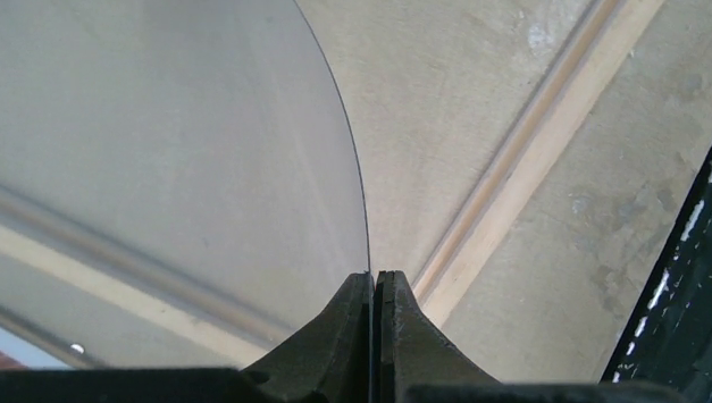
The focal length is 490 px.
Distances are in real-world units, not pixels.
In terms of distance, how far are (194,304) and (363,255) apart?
0.098 m

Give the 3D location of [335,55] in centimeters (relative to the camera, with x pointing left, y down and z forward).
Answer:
(0.9, -6.9, 23.1)

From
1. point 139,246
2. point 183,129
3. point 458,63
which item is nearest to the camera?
point 458,63

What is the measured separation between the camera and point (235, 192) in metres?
0.255

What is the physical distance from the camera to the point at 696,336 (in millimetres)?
256

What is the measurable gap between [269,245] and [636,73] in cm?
20.3

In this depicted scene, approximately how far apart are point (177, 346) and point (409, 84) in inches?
7.65

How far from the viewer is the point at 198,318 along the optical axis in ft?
0.913

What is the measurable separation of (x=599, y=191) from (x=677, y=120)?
0.051 meters

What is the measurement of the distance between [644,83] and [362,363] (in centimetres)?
20.9

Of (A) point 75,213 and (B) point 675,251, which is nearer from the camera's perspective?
(B) point 675,251

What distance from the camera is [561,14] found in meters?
0.216

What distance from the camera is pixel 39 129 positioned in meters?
0.253

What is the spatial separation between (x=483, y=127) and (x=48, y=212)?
227mm

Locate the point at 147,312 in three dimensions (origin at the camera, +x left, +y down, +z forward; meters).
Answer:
(0.114, 0.061, 0.280)

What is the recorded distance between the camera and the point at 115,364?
29.3 centimetres

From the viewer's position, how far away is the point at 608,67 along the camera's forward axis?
0.221 metres

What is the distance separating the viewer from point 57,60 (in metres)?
0.242

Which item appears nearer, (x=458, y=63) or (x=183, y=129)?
(x=458, y=63)

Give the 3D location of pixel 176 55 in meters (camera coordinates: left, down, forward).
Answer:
(0.083, -0.069, 0.237)

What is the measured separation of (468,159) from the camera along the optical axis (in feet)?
0.790

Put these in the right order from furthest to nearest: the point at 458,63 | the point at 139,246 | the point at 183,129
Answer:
1. the point at 139,246
2. the point at 183,129
3. the point at 458,63

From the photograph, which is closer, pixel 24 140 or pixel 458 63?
pixel 458 63
